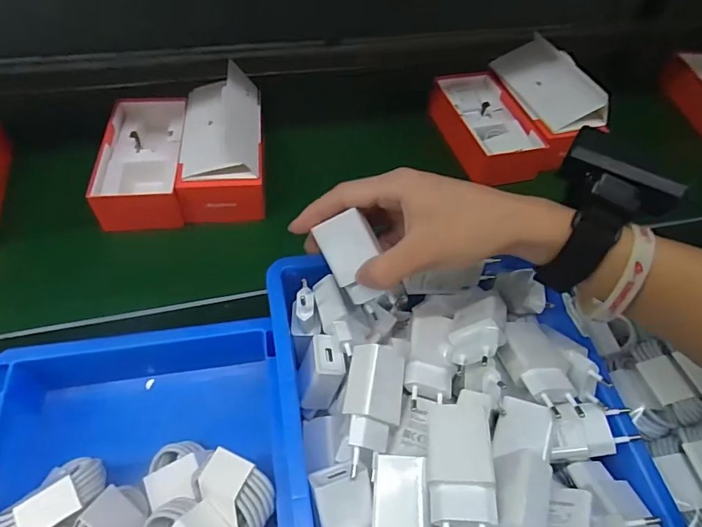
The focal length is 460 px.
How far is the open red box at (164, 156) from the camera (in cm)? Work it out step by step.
Opposite edges: (85, 191), (264, 190)
Actual size ≈ 21.1 cm
Size in pixels = √((264 − 85)² + (191 − 190)²) = 179 px
Distance = focal length × actual size / size in pixels = 460 × 21.1 / 179 = 54.2 cm
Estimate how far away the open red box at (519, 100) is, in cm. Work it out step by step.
Opposite edges: (449, 148), (596, 82)
Actual size ≈ 21.2 cm
Size in pixels = √((596 − 449)² + (148 − 82)²) = 161 px
Distance = focal length × actual size / size in pixels = 460 × 21.2 / 161 = 60.6 cm
